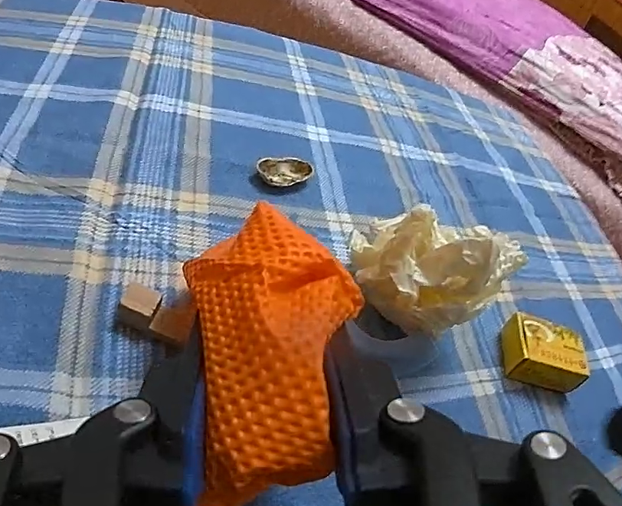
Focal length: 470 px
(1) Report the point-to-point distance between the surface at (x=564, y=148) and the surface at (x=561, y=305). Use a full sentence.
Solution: The actual distance between the surface at (x=564, y=148) and the surface at (x=561, y=305) is close to 21.9 in.
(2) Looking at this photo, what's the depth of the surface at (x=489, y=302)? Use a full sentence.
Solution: The camera sees the surface at (x=489, y=302) at a depth of 6.2 in.
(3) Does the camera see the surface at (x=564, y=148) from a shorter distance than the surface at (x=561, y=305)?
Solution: no
